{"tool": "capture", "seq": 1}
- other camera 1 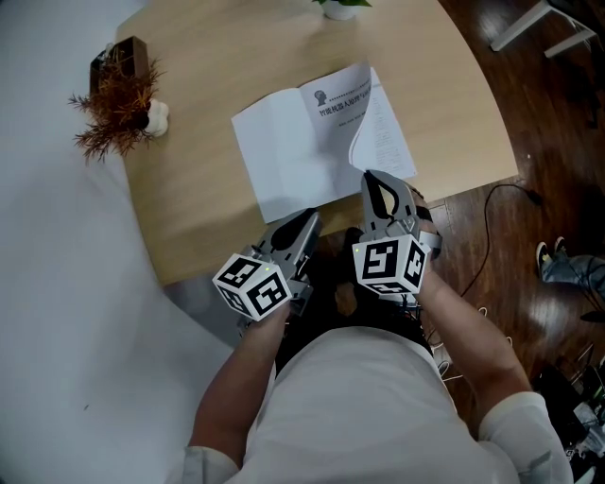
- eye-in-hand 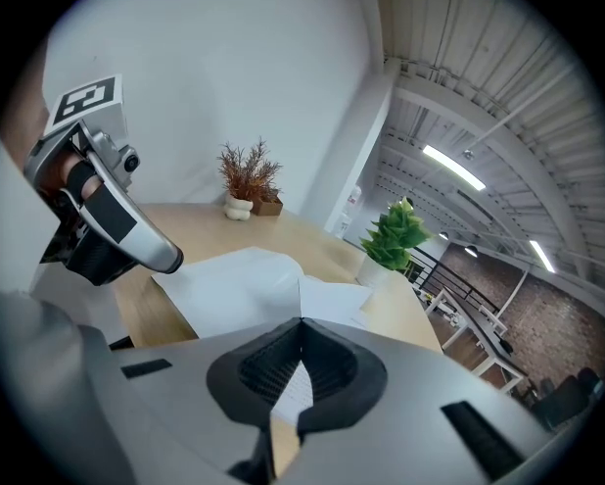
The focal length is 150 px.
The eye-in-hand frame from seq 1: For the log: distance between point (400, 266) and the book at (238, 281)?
I'd say 42.3 cm.

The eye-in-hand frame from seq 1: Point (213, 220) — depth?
44.3 cm.

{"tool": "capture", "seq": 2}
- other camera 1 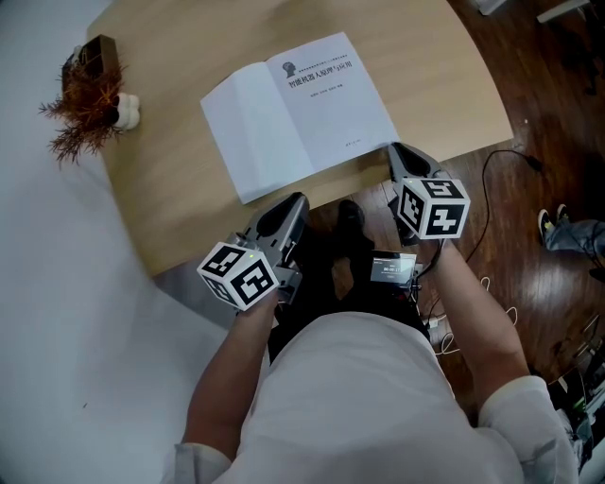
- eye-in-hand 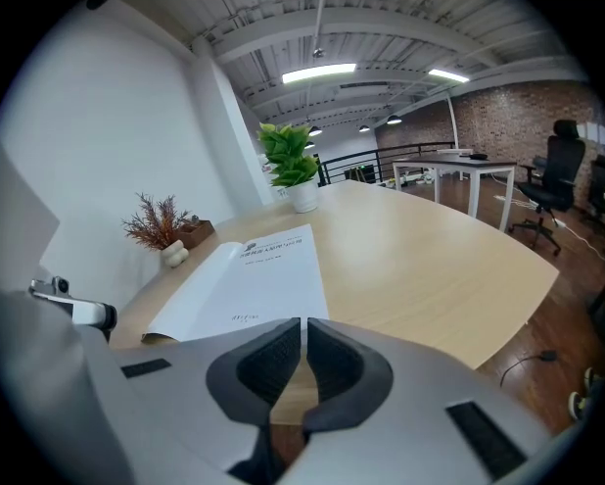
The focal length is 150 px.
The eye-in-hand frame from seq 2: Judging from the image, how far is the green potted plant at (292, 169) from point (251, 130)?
My estimate is 322.3 cm.

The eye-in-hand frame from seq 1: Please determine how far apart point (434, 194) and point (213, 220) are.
I'd say 540.5 cm.

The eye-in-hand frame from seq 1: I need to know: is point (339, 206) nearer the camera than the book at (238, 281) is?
no

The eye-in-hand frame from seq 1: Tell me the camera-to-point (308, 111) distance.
I'd say 74.4 cm.

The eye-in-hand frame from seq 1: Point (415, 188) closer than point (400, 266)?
no

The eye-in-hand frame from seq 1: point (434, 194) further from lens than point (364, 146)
yes

